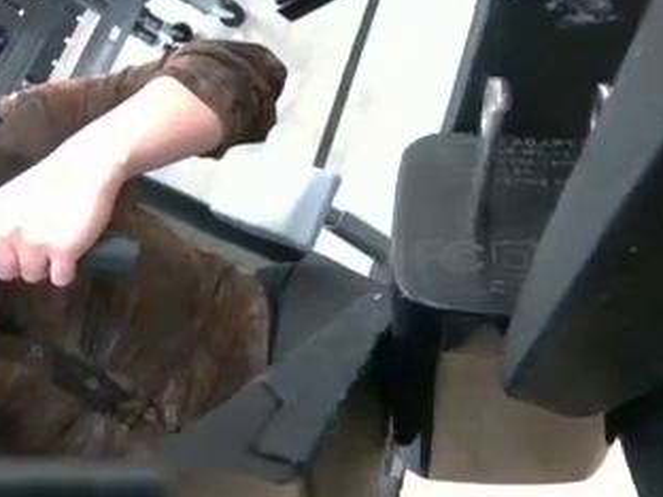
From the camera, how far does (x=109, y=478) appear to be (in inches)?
1.52

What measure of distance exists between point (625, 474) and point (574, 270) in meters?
0.225

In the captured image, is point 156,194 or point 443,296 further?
point 156,194

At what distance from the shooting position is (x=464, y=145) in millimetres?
91

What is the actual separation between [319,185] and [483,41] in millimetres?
716

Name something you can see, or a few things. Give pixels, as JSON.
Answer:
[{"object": "brown sleeve", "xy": [247, 88]}]

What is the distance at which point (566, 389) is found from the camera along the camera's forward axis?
0.075m

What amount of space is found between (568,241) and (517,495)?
249mm

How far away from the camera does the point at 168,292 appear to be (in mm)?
753

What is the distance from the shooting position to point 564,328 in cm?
6.5

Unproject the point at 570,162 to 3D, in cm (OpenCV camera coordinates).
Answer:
(3.1, -1.1, 8.5)

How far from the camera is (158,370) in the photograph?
0.728 metres

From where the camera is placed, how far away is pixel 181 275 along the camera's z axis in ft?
2.539

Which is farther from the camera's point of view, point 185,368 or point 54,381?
point 185,368

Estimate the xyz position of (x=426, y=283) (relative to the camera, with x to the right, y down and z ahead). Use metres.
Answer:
(0.011, 0.004, 0.078)

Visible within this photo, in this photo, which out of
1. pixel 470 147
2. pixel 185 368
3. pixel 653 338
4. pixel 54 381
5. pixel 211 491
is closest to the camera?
pixel 211 491

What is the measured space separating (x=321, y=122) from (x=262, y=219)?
1454 mm

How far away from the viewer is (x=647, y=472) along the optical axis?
0.086 m
